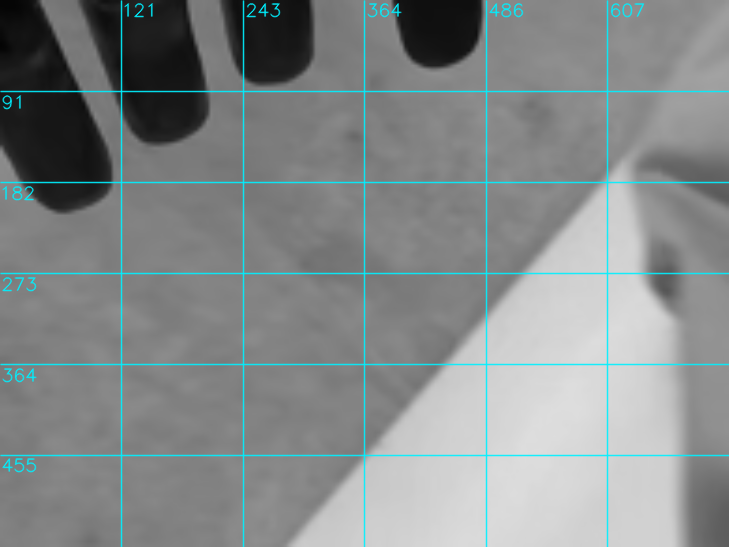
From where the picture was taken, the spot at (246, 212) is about 68.3 centimetres away.
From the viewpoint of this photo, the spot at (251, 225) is 68.3 centimetres away.
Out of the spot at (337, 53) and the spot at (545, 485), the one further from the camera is the spot at (337, 53).
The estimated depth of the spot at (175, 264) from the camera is 66.7 centimetres.
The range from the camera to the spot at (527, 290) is 69.7 centimetres.
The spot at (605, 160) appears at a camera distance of 76.2 centimetres.
